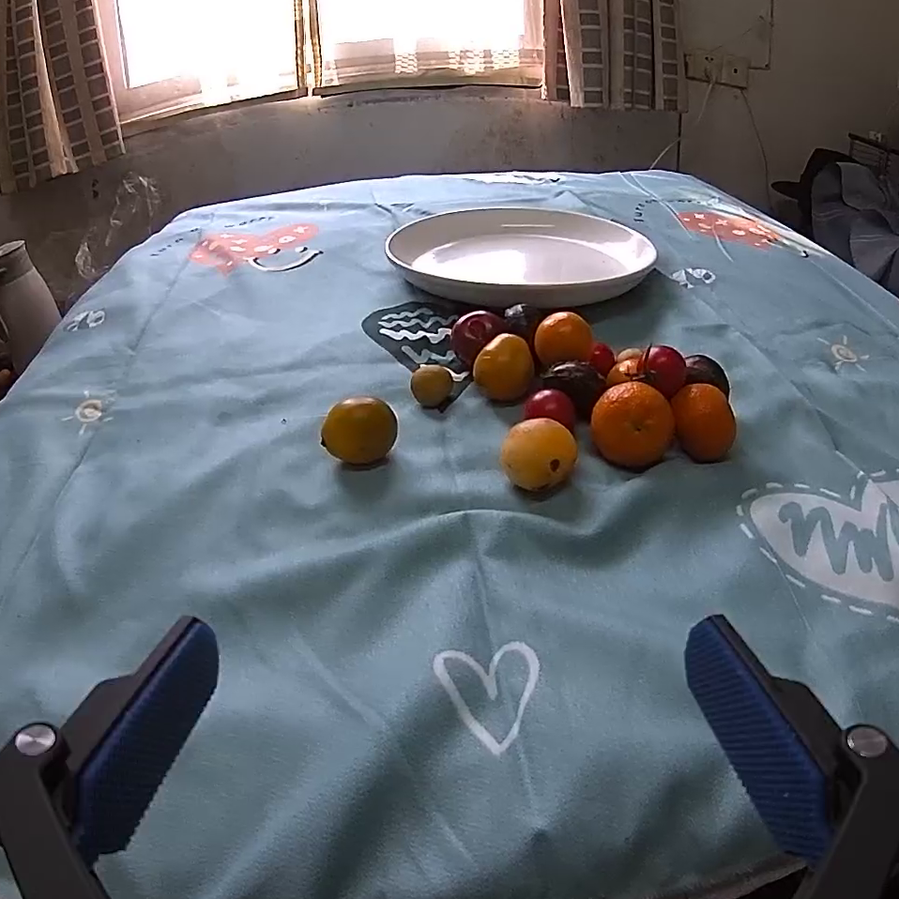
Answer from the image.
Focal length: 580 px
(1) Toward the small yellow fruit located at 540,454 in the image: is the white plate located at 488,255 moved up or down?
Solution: Down
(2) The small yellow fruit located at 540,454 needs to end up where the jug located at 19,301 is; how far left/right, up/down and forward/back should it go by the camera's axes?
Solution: 85 cm left, 29 cm up, 55 cm forward
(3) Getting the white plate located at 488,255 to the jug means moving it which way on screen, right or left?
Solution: Left
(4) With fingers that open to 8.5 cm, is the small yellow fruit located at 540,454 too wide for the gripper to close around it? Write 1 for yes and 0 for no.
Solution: 0
